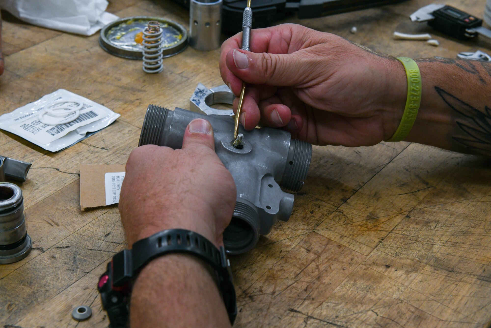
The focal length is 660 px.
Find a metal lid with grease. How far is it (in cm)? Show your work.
Location: (132, 38)
Endpoints: (99, 37), (187, 36)
Span in the image = √((187 - 99)² + (37 - 36)²) = 88 px
Actual span ≈ 9.3 cm
Distance = focal length × actual span / span in the image = 660 × 9.3 / 88 = 69.8 cm
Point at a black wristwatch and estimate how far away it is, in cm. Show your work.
Location: (151, 250)
Endpoints: (97, 284), (225, 256)
Span in the image = √((225 - 97)² + (284 - 256)²) = 131 px
Actual span ≈ 8.2 cm
Distance = focal length × actual span / span in the image = 660 × 8.2 / 131 = 41.3 cm
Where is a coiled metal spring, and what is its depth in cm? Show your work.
Location: (152, 48)
Endpoints: (152, 21), (152, 72)
Span in the image = 72 - 21 = 51 px
Actual span ≈ 5.0 cm
Distance = focal length × actual span / span in the image = 660 × 5.0 / 51 = 64.7 cm
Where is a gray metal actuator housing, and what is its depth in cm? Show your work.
Location: (245, 168)
Endpoints: (150, 105), (292, 207)
Span in the image = √((292 - 150)² + (207 - 105)²) = 175 px
Actual span ≈ 13.0 cm
Distance = focal length × actual span / span in the image = 660 × 13.0 / 175 = 49.0 cm
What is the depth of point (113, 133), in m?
0.573
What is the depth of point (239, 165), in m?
0.479
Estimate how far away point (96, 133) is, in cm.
57.0
